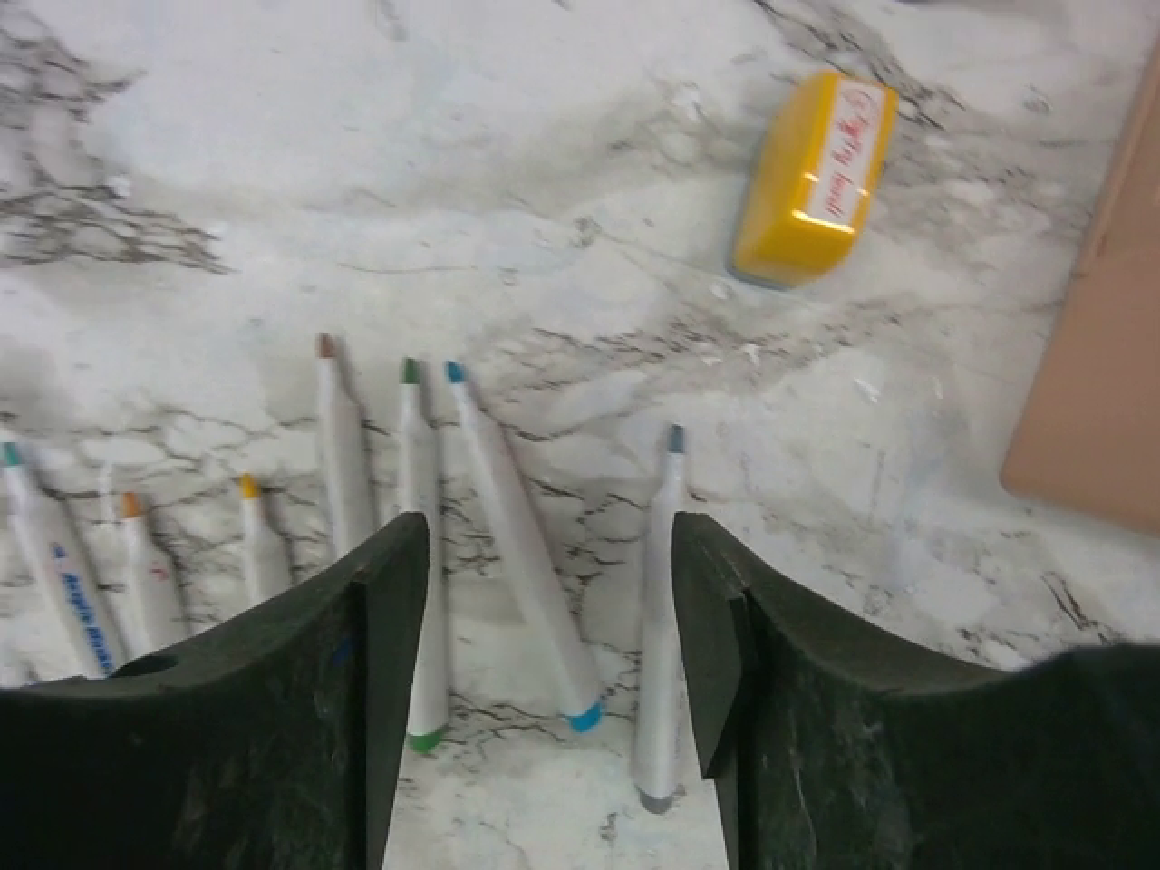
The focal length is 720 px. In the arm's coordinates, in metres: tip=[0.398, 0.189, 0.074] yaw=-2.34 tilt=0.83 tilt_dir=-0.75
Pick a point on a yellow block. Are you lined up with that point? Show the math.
Yellow block: pixel (823, 153)
Spot straight below the gripper: (560, 492)
Offset right in the picture ≈ 0.057 m
Offset up in the picture ≈ 0.078 m
Picture right, in the arm's axes = (cos(yaw), sin(yaw)) = (cos(-2.34), sin(-2.34)) = (-0.696, -0.718)
Picture up, in the arm's axes = (-sin(yaw), cos(yaw)) = (0.718, -0.696)
Move = offset right * picture right + offset up * picture up = 0.057 * (-0.696, -0.718) + 0.078 * (0.718, -0.696) = (0.016, -0.095) m
New position = tip + move = (0.398, 0.189) + (0.016, -0.095) = (0.414, 0.094) m
Distance to move = sqrt(0.016^2 + (-0.095)^2) = 0.096 m
Lined up (within 0.02 m)? 0.096 >= 0.02, so no
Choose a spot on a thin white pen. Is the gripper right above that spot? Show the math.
Thin white pen: pixel (530, 571)
Spot straight below the gripper: (560, 492)
Offset right in the picture ≈ -0.008 m
Offset up in the picture ≈ -0.022 m
Picture right, in the arm's axes = (cos(yaw), sin(yaw)) = (cos(-2.34), sin(-2.34)) = (-0.696, -0.718)
Picture up, in the arm's axes = (-sin(yaw), cos(yaw)) = (0.718, -0.696)
Move = offset right * picture right + offset up * picture up = -0.008 * (-0.696, -0.718) + (-0.022) * (0.718, -0.696) = (-0.010, 0.021) m
New position = tip + move = (0.398, 0.189) + (-0.010, 0.021) = (0.388, 0.210) m
Distance to move = sqrt((-0.010)^2 + 0.021^2) = 0.023 m
Lined up (within 0.02 m)? 0.023 >= 0.02, so no
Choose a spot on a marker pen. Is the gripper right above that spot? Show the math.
Marker pen: pixel (58, 566)
Spot straight below the gripper: (560, 492)
Offset right in the picture ≈ -0.145 m
Offset up in the picture ≈ -0.021 m
Picture right, in the arm's axes = (cos(yaw), sin(yaw)) = (cos(-2.34), sin(-2.34)) = (-0.696, -0.718)
Picture up, in the arm's axes = (-sin(yaw), cos(yaw)) = (0.718, -0.696)
Move = offset right * picture right + offset up * picture up = -0.145 * (-0.696, -0.718) + (-0.021) * (0.718, -0.696) = (0.086, 0.119) m
New position = tip + move = (0.398, 0.189) + (0.086, 0.119) = (0.484, 0.308) m
Distance to move = sqrt(0.086^2 + 0.119^2) = 0.147 m
Lined up (within 0.02 m)? 0.147 >= 0.02, so no
